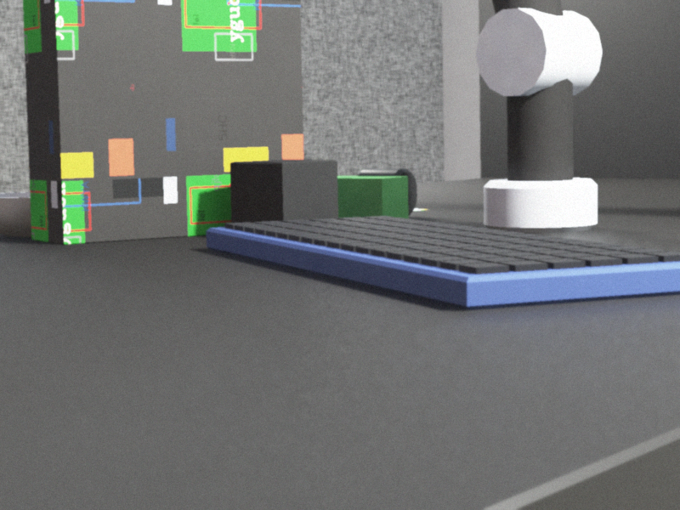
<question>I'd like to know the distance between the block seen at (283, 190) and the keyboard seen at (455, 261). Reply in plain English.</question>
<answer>Just about 36.1 centimeters.</answer>
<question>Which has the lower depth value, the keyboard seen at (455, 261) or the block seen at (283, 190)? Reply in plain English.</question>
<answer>The keyboard is closest.</answer>
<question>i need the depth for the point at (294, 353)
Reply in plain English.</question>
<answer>Somewhere near 53.2 centimeters.</answer>
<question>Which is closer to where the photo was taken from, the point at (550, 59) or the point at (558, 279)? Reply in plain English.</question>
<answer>Should be the point at (558, 279).</answer>
